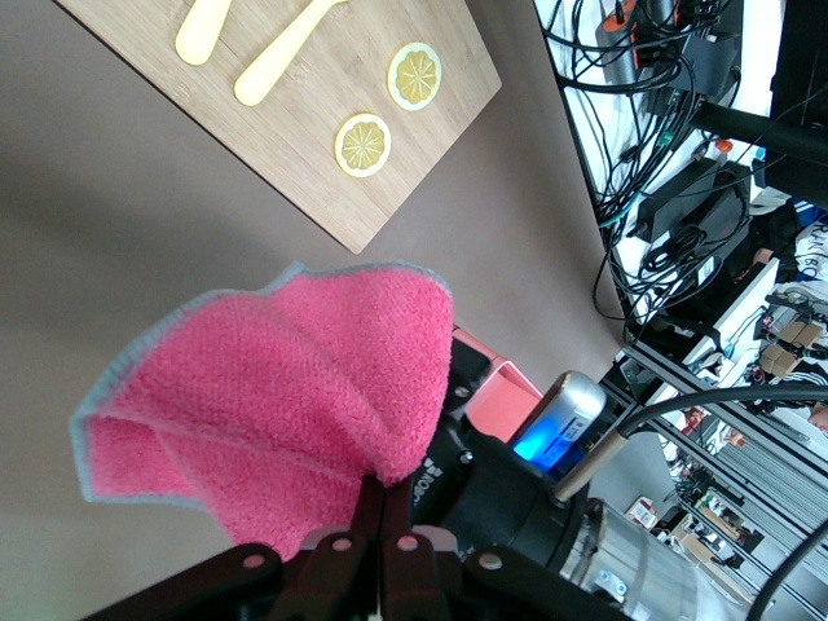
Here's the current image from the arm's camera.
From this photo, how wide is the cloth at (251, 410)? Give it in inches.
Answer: Around 4.1 inches.
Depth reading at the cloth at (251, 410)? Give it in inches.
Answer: Around 6.5 inches.
